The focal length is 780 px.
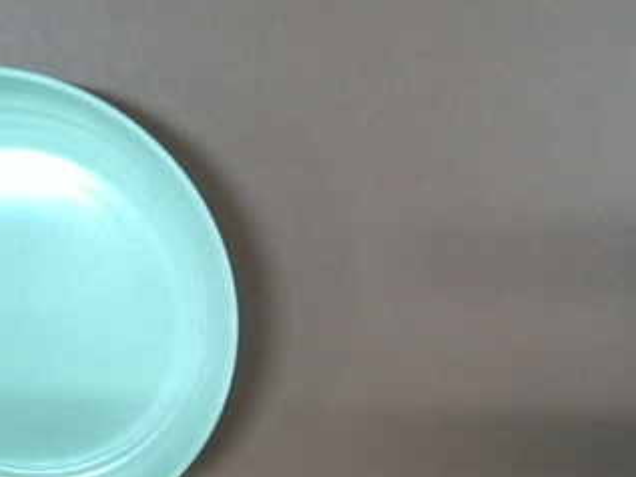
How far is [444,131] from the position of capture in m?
0.334

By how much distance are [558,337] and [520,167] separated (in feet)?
0.252

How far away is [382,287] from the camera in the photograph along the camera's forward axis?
1.119 ft

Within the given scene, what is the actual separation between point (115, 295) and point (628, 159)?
0.227 metres

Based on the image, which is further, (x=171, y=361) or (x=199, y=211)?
(x=171, y=361)

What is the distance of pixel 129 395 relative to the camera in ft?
1.124

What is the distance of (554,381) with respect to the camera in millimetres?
343

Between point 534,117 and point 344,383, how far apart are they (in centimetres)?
14.0

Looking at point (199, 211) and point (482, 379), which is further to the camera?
point (482, 379)

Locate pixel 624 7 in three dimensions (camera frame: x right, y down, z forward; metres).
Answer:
(0.124, -0.093, 0.328)

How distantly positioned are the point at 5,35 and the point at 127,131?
0.074 meters

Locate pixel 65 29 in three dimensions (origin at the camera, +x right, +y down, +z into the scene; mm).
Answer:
(-105, -86, 336)

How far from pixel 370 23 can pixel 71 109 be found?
126 mm

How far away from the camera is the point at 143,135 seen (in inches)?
12.14

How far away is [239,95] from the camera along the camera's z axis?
33.6 cm

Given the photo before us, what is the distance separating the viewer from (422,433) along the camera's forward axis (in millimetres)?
347

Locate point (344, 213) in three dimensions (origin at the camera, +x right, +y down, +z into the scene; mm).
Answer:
(11, -10, 339)

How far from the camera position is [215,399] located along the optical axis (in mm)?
321

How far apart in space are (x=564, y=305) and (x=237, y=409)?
0.153 m

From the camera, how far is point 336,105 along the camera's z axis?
335 millimetres

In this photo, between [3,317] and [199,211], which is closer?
[199,211]
